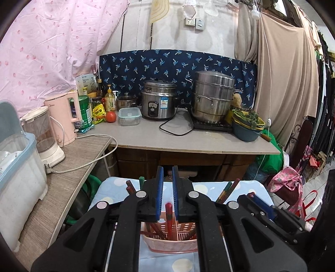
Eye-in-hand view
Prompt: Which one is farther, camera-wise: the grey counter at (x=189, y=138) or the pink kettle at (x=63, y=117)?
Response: grey counter

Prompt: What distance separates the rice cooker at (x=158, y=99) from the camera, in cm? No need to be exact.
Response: 80

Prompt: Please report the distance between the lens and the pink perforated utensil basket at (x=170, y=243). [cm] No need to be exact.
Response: 17

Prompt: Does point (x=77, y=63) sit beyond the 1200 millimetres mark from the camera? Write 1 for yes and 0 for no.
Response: 0

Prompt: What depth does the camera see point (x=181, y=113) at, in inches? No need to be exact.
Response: 42

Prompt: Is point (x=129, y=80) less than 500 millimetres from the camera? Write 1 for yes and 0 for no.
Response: 0

